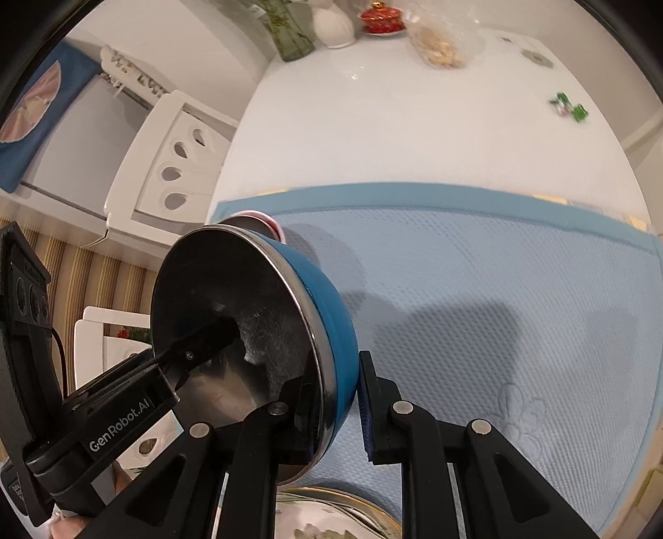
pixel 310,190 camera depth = 0.310 m
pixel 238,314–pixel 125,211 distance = 0.384 m
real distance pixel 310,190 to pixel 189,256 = 0.231 m
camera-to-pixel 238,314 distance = 0.143 m
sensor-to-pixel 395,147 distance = 0.291 m
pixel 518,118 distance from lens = 0.234 m
